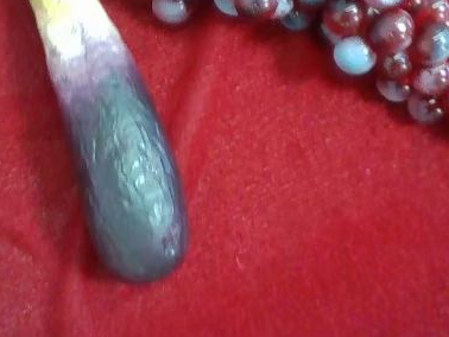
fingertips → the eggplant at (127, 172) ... 176mm
